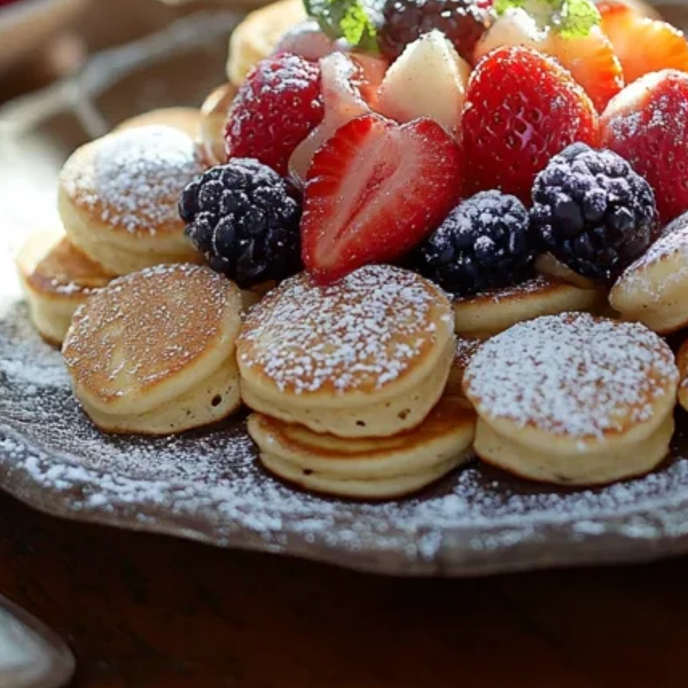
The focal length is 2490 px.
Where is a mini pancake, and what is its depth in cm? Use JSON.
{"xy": [368, 454], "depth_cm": 51.5}
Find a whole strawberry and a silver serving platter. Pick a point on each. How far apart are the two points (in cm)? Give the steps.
Whole strawberry: pixel (521, 119), depth ≈ 56.2 cm
Silver serving platter: pixel (476, 505), depth ≈ 50.7 cm
Offset across the image ≈ 8.1 cm
Depth offset = 56.2 − 50.7 = 5.5 cm
Straight-line distance = √(offset across the image² + depth offset²) = √(8.1² + 5.5²) = 9.8 cm
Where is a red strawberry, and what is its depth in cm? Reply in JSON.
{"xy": [376, 193], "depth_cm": 55.4}
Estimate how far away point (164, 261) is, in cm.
58.6
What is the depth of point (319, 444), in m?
0.519
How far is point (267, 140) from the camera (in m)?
0.578
